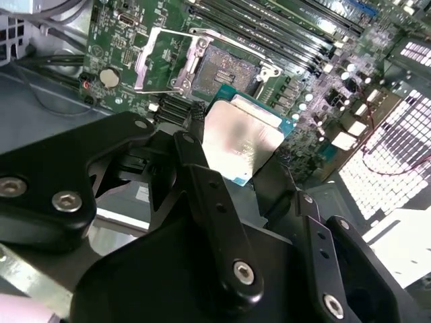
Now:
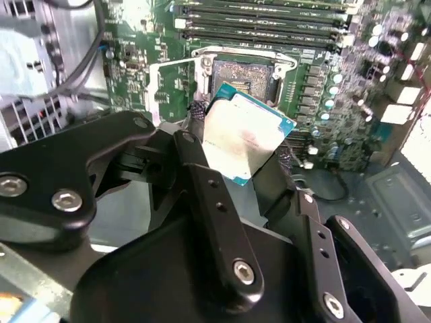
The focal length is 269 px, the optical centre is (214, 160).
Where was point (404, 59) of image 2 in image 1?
[361, 98]
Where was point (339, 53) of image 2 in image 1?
[317, 76]
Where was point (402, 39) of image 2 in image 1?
[365, 81]
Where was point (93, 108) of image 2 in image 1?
[62, 49]
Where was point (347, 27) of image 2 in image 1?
[330, 57]
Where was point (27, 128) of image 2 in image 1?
out of view
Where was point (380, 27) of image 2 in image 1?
[353, 66]
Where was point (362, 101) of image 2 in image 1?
[321, 123]
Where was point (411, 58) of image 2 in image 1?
[367, 99]
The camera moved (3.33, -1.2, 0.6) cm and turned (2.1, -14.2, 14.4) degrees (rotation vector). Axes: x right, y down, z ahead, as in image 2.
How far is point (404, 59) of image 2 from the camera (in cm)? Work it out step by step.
Same point in image 1: (361, 98)
Lens distortion: small
With the camera's turn undone = (361, 98) rotated by (-2.1, 14.2, -14.4) degrees = (436, 48)
Parallax in x = 436 − 404 = 32 px
Pixels from centre = 436 − 214 = 222 px
Depth = (focal length × move right − pixels from centre × move ahead) ÷ parallax = (269 × 3.33 − 222 × 0.6) ÷ 32 = (895.77 − 133.2) ÷ 32 = 762.57 ÷ 32 = 23.8 cm
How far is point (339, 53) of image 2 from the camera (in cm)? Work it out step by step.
Same point in image 1: (317, 76)
Lens distortion: small
With the camera's turn undone = (317, 76) rotated by (-2.1, 14.2, -14.4) degrees = (373, 42)
Parallax in x = 373 − 339 = 34 px
Pixels from centre = 373 − 214 = 159 px
Depth = (focal length × move right − pixels from centre × move ahead) ÷ parallax = (269 × 3.33 − 159 × 0.6) ÷ 34 = (895.77 − 95.4) ÷ 34 = 800.37 ÷ 34 = 23.5 cm
